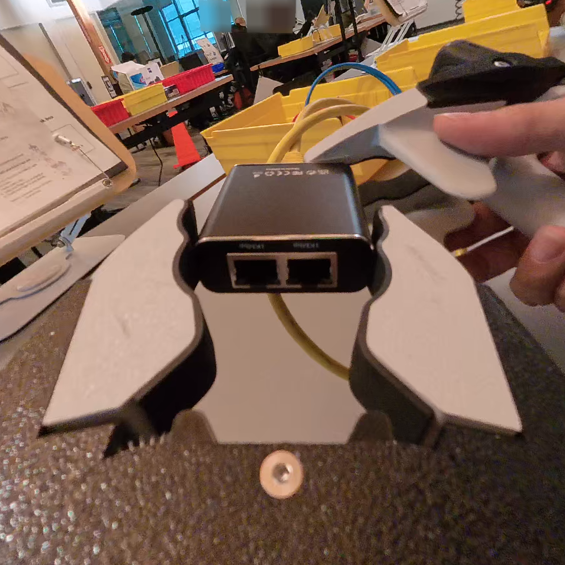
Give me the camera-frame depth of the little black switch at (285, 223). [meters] About 0.100 meters
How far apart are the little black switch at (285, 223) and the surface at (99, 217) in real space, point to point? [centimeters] About 218.8 centimeters
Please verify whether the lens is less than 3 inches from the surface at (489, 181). No
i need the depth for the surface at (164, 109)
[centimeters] About 178.7 centimeters
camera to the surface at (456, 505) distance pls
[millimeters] About 51 millimeters
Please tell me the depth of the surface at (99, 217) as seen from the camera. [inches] About 77.9 inches
